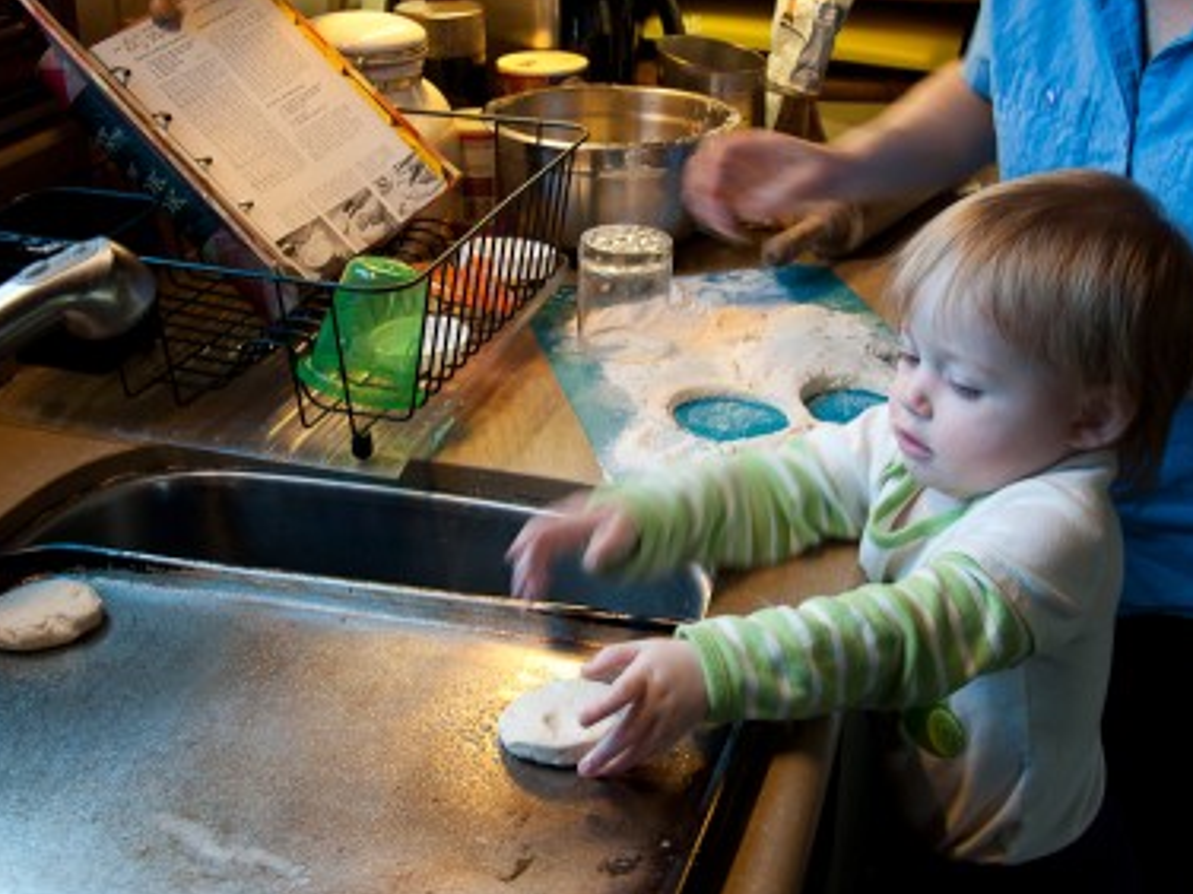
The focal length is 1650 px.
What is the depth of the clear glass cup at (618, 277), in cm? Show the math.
Endpoints: (620, 224), (620, 340)
Real size ≈ 10.2 cm
Size in pixels = 340 − 224 = 116 px
Depth = focal length × real size / size in pixels = 1650 × 10.2 / 116 = 145.1 cm
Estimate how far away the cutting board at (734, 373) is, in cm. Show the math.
Endpoints: (561, 391), (878, 316)
Real size ≈ 26.6 cm
Size in pixels = √((878 − 561)² + (391 − 316)²) = 326 px
Depth = focal length × real size / size in pixels = 1650 × 26.6 / 326 = 134.6 cm
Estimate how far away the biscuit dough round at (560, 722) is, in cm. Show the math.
Endpoints: (497, 720), (622, 719)
Real size ≈ 6.7 cm
Size in pixels = √((622 − 497)² + (720 − 719)²) = 125 px
Depth = focal length × real size / size in pixels = 1650 × 6.7 / 125 = 88.4 cm
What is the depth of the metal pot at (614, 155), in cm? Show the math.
Endpoints: (494, 144), (742, 122)
Real size ≈ 23.0 cm
Size in pixels = √((742 − 494)² + (144 − 122)²) = 249 px
Depth = focal length × real size / size in pixels = 1650 × 23.0 / 249 = 152.4 cm
